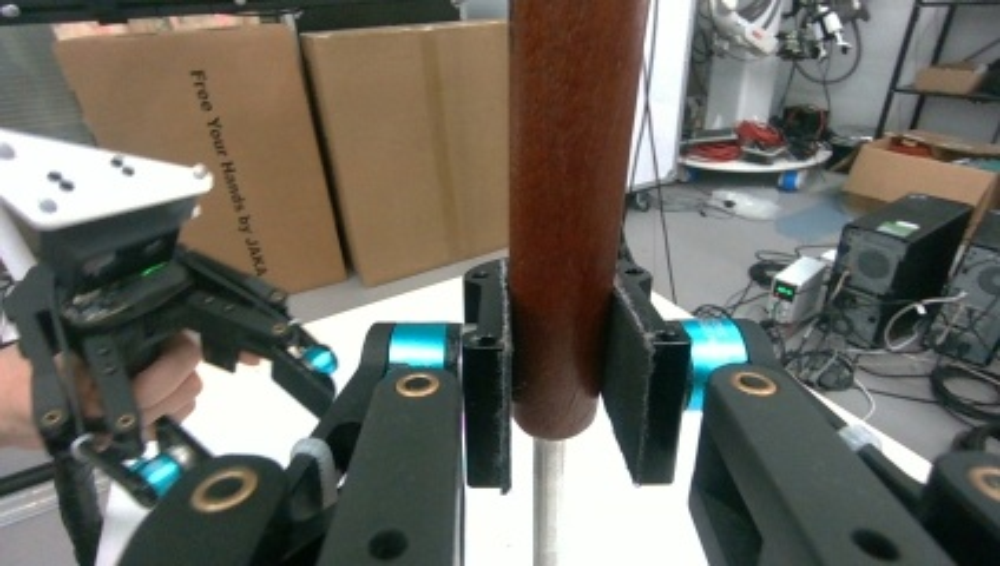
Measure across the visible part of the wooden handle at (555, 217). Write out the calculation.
True size ≈ 1.8 cm
Opposite edges: (509, 216), (622, 220)
Size in the image = √((622 - 509)² + (220 - 216)²) = 113 px
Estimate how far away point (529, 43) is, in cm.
7.2
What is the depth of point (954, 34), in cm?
253.0
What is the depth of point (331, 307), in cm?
186.2
